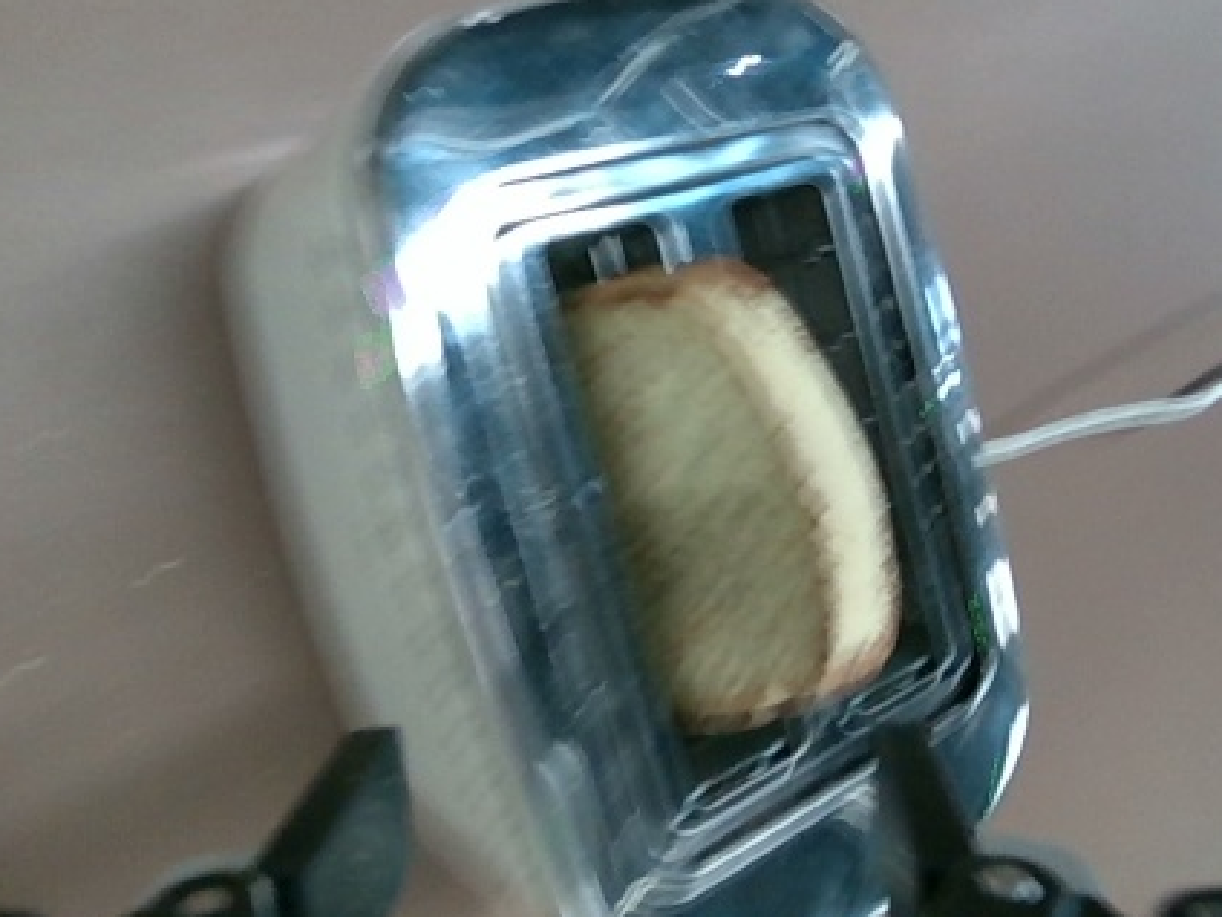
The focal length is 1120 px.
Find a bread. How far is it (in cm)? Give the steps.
Location: (730, 497)
Edge pixels: (691, 265), (796, 717)
Span in the image = √((796 - 691)² + (717 - 265)²) = 464 px
Real span ≈ 11.1 cm
Distance from the camera = focal length × real span / span in the image = 1120 × 11.1 / 464 = 26.8 cm
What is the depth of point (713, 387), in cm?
24.9
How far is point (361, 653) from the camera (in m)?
0.371
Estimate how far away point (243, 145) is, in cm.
38.2
